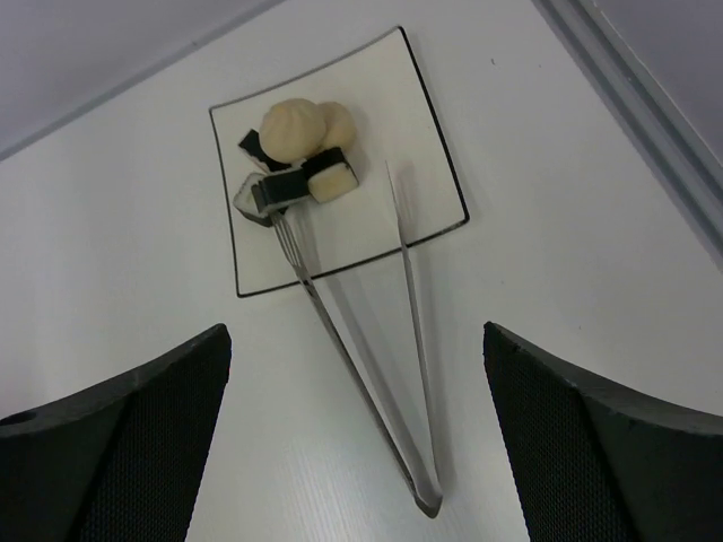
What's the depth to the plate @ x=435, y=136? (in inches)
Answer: About 16 in.
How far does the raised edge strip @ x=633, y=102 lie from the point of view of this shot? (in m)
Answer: Somewhere near 0.37 m.
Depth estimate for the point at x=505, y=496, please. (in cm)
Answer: Close to 32 cm.
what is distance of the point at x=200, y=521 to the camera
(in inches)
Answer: About 15 in from the camera.
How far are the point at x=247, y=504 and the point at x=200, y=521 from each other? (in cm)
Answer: Straight line: 5 cm.
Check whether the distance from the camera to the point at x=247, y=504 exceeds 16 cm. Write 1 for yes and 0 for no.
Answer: 1
